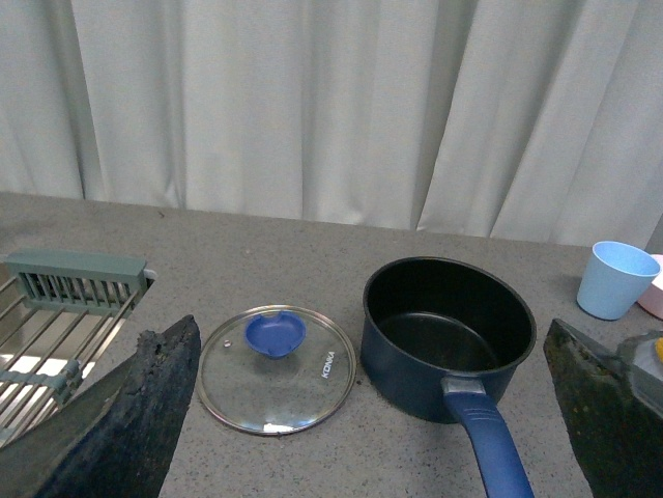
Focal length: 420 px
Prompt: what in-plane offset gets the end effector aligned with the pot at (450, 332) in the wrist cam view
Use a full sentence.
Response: In the plane at right angles to the fingers, the tool must move to align with the pot by 13.5 cm to the right and 26.5 cm down.

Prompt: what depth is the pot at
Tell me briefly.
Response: The depth of the pot is 50.2 cm.

